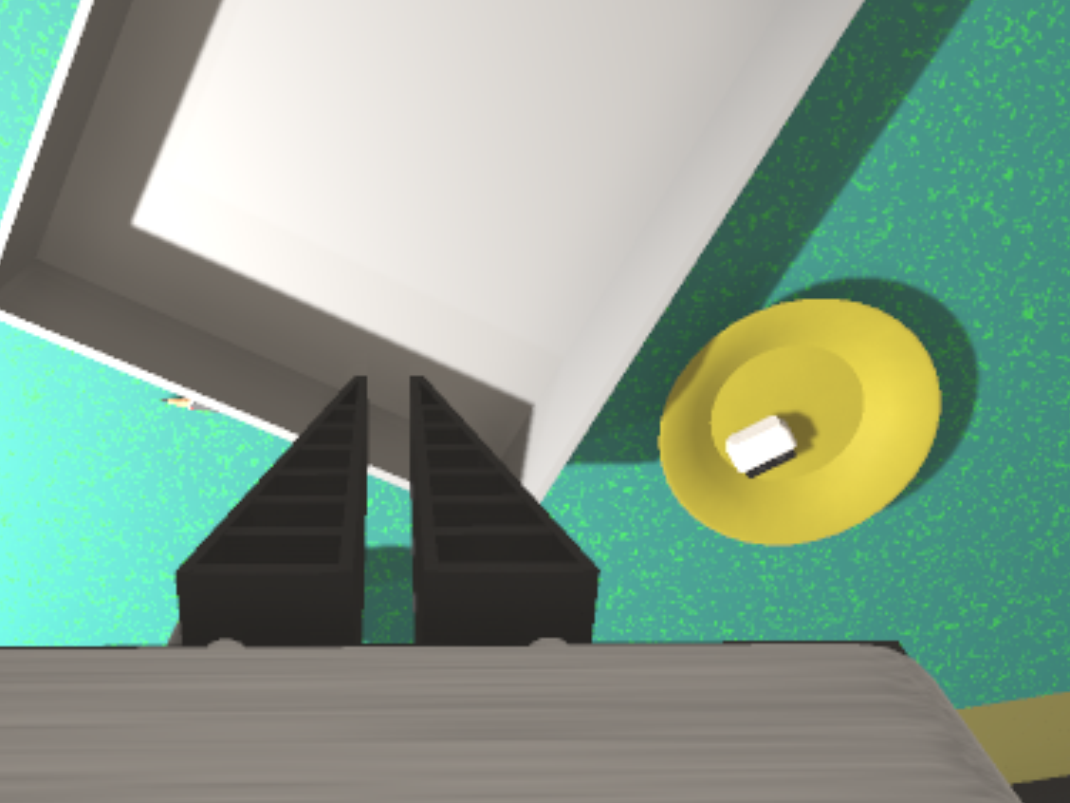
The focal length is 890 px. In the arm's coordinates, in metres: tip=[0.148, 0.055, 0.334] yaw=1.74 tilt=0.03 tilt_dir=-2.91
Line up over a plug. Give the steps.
Plug: at (761, 445)
Spot straight below the gripper: (390, 115)
Gap right in the picture ≈ 0.215 m
Gap up in the picture ≈ -0.185 m
Picture right, in the arm's axes = (cos(yaw), sin(yaw)) = (cos(1.74), sin(1.74)) = (-0.168, 0.986)
Picture up, in the arm's axes = (-sin(yaw), cos(yaw)) = (-0.986, -0.168)
Move = gap right × picture right + gap up × picture up = 0.215 × (-0.168, 0.986) + (-0.185) × (-0.986, -0.168) = (0.146, 0.243) m
Goal = tip + move = (0.148, 0.055) + (0.146, 0.243) = (0.294, 0.298) m
Distance to move = √(0.146² + 0.243²) = 0.283 m
Already lined up (within 0.02 m)? 0.283 ≥ 0.02, so no
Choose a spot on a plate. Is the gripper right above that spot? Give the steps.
Plate: at (829, 405)
Spot straight below the gripper: (390, 115)
Gap right in the picture ≈ 0.258 m
Gap up in the picture ≈ -0.166 m
Picture right, in the arm's axes = (cos(yaw), sin(yaw)) = (cos(1.74), sin(1.74)) = (-0.168, 0.986)
Picture up, in the arm's axes = (-sin(yaw), cos(yaw)) = (-0.986, -0.168)
Move = gap right × picture right + gap up × picture up = 0.258 × (-0.168, 0.986) + (-0.166) × (-0.986, -0.168) = (0.120, 0.282) m
Goal = tip + move = (0.148, 0.055) + (0.120, 0.282) = (0.268, 0.337) m
Distance to move = √(0.120² + 0.282²) = 0.306 m
Lined up (within 0.02 m)? 0.306 ≥ 0.02, so no
